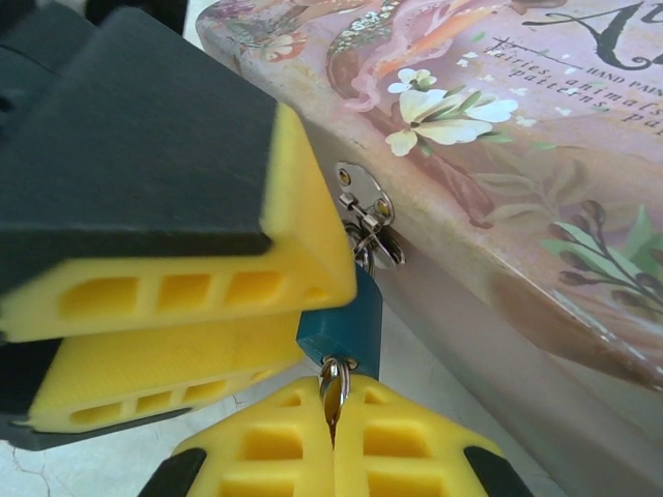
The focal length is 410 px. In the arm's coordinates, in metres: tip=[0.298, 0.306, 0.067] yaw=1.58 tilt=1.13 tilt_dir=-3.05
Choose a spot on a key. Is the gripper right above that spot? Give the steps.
Key: at (333, 399)
Going straight down, the gripper lands at: (333, 403)
Error right in the image ≈ 0.002 m
Error up in the image ≈ -0.004 m
Image right, in the arm's axes = (cos(yaw), sin(yaw)) = (cos(1.58), sin(1.58)) = (-0.009, 1.000)
Image up, in the arm's axes = (-sin(yaw), cos(yaw)) = (-1.000, -0.009)
Move = error right × image right + error up × image up = 0.002 × (-0.009, 1.000) + (-0.004) × (-1.000, -0.009) = (0.004, 0.002) m
New position = tip + move = (0.298, 0.306) + (0.004, 0.002) = (0.302, 0.308) m
Distance to move = √(0.004² + 0.002²) = 0.004 m
Lined up (within 0.02 m)? 0.004 < 0.02, so yes
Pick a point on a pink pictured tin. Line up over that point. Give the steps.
Pink pictured tin: at (497, 146)
Going straight down, the gripper lands at: (333, 403)
Error right in the image ≈ 0.043 m
Error up in the image ≈ 0.044 m
Image right, in the arm's axes = (cos(yaw), sin(yaw)) = (cos(1.58), sin(1.58)) = (-0.009, 1.000)
Image up, in the arm's axes = (-sin(yaw), cos(yaw)) = (-1.000, -0.009)
Move = error right × image right + error up × image up = 0.043 × (-0.009, 1.000) + 0.044 × (-1.000, -0.009) = (-0.044, 0.043) m
New position = tip + move = (0.298, 0.306) + (-0.044, 0.043) = (0.254, 0.349) m
Distance to move = √((-0.044)² + 0.043²) = 0.062 m
Lined up to begin with (within 0.02 m)? 0.062 ≥ 0.02, so no
